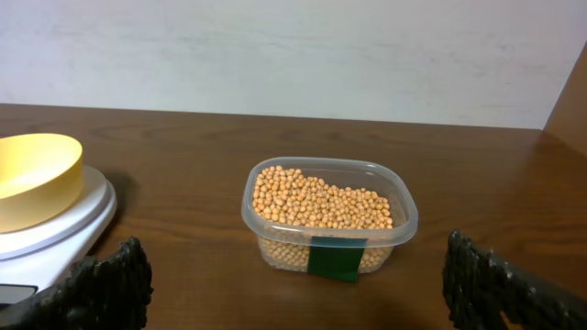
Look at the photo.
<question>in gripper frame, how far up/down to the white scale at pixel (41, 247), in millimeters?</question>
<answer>108 down</answer>
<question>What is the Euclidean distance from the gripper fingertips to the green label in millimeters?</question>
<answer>189</answer>
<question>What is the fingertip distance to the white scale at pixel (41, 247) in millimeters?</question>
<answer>284</answer>
